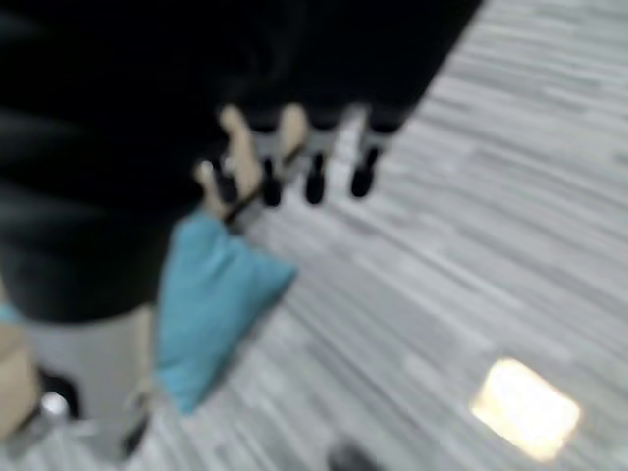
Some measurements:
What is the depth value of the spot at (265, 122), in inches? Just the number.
4.0
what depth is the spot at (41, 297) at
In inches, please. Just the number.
3.1
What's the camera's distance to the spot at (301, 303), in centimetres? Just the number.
70.0
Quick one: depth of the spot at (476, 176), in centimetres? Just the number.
70.9
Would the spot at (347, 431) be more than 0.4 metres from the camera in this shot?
Yep
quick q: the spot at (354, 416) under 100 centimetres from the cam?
Yep
